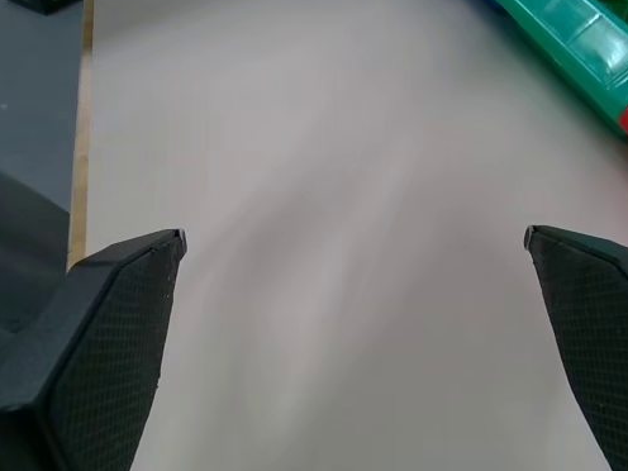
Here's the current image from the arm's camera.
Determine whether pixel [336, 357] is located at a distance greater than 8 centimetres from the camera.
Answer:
yes
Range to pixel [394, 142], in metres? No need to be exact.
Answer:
approximately 0.22 metres
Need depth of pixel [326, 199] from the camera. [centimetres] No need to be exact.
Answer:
approximately 20 centimetres
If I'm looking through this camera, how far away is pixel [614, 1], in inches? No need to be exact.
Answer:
approximately 10 inches
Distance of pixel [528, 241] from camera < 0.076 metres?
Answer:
no
